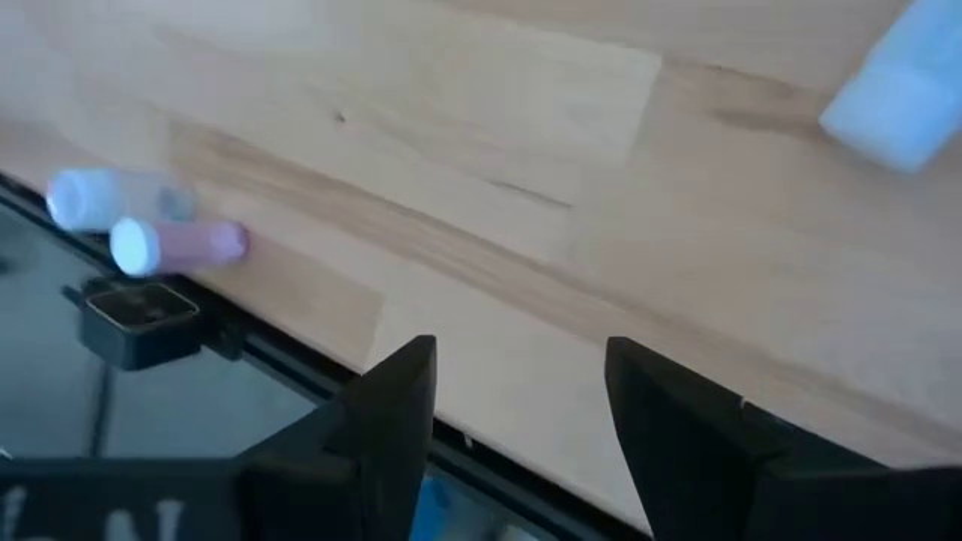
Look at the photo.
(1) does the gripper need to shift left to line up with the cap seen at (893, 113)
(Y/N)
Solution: N
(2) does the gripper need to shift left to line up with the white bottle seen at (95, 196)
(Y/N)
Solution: Y
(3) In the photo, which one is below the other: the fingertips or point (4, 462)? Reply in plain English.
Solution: In the photo, point (4, 462) is below the fingertips.
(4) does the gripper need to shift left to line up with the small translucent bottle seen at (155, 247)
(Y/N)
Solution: Y
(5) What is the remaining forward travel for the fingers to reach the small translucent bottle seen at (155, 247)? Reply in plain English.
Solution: The small translucent bottle seen at (155, 247): 12.6 centimeters.
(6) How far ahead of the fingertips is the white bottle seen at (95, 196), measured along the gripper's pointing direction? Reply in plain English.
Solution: 15.1 centimeters more.
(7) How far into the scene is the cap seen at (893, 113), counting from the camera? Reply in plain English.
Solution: 14.3 centimeters, roughly.
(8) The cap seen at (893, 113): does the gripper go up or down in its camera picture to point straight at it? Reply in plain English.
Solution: Should be up.
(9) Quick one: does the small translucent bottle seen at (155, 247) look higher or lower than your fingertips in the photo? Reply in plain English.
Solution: In the photo, the small translucent bottle seen at (155, 247) appears higher than the fingertips.
